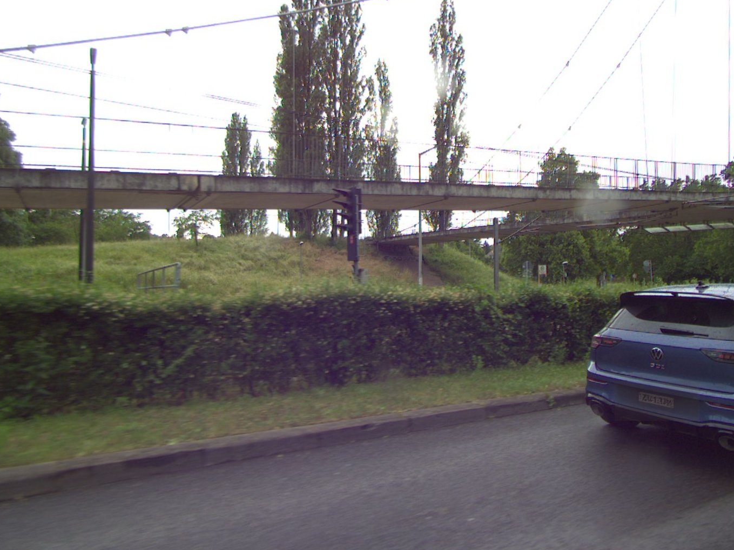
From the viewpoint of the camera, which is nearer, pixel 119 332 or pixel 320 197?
pixel 119 332

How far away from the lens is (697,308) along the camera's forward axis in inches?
156

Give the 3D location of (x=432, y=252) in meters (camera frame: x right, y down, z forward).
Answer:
(6.65, -2.26, 54.87)

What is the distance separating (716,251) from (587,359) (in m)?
73.9

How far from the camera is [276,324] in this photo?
677cm

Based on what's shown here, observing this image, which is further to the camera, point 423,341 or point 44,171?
point 44,171

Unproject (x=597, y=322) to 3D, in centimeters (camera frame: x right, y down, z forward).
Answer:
(186, 37, 436)

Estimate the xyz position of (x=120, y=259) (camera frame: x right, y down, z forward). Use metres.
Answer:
(-18.04, -1.05, 38.34)

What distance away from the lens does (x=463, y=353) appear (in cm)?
852

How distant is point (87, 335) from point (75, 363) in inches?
13.1

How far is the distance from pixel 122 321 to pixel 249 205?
36.1ft

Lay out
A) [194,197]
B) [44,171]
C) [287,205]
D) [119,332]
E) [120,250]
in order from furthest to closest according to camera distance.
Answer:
[120,250], [287,205], [194,197], [44,171], [119,332]

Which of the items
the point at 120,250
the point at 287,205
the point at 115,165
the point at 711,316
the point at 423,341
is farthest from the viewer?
the point at 120,250

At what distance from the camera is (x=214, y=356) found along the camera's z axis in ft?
21.5

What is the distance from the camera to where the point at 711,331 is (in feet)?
12.8

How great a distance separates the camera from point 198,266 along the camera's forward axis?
133 feet

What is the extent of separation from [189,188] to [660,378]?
443 inches

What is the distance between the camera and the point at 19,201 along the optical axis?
12.8 metres

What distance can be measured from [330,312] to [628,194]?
59.0ft

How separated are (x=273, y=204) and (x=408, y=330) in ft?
32.2

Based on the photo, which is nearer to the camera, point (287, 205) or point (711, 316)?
point (711, 316)

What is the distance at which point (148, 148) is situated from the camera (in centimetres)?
1237

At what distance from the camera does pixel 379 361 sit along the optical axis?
25.4 ft
